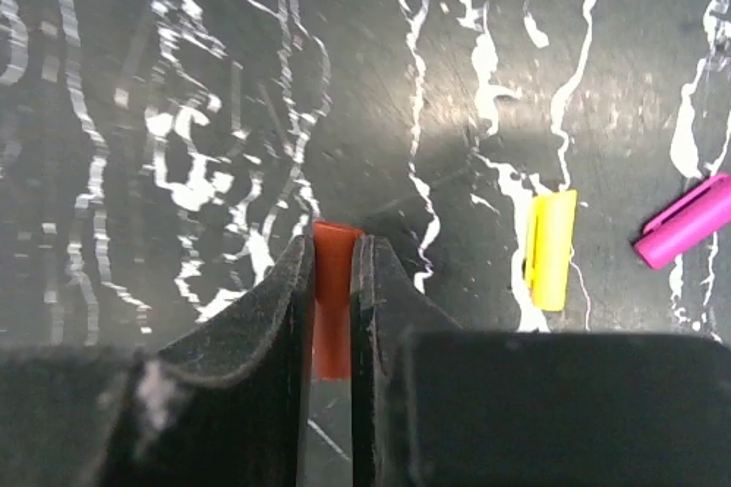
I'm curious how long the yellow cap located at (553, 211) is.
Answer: 40 mm
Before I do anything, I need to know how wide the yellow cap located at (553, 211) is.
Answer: 14 mm
